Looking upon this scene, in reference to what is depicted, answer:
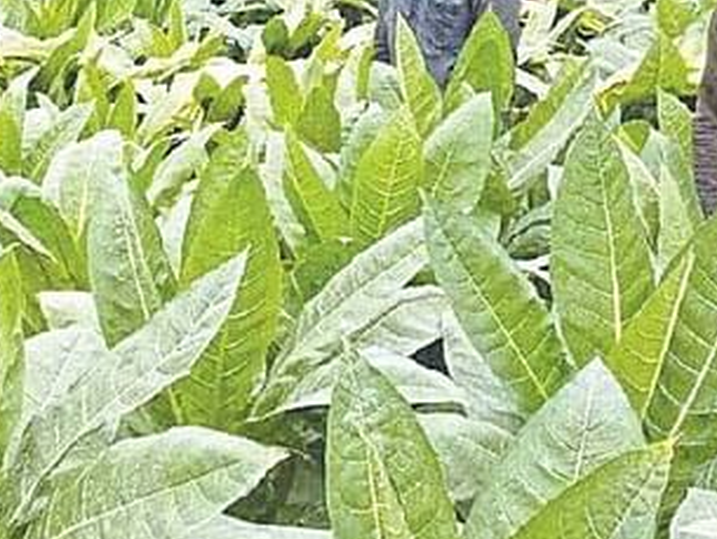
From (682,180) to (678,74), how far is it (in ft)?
5.65

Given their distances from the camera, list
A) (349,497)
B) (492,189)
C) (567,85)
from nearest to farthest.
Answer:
(349,497) → (492,189) → (567,85)

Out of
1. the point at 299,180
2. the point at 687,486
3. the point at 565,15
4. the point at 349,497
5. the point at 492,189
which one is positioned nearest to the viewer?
the point at 349,497

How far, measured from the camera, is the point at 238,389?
4.74 feet

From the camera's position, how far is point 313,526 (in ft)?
4.70

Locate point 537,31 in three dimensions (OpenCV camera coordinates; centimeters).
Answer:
(56, -75, 539)

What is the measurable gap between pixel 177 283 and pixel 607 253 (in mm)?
405

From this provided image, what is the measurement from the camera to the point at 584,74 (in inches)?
99.9

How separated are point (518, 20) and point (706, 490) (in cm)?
345

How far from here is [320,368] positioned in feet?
4.85

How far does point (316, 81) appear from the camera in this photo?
9.15 feet

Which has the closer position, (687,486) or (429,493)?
(429,493)

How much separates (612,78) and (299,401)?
2.64 m

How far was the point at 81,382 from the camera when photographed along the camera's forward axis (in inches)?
49.1

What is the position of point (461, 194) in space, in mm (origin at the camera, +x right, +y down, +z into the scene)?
(111, -82, 1856)

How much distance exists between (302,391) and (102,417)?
300mm

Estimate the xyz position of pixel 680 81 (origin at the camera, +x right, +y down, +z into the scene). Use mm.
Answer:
(704, -416, 3818)

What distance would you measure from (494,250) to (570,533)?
0.44m

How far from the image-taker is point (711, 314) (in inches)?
51.8

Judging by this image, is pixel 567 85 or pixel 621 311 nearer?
pixel 621 311

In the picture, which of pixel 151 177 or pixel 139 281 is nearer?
pixel 139 281

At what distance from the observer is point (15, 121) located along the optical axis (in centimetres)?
265

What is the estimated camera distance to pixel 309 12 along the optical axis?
5.04m
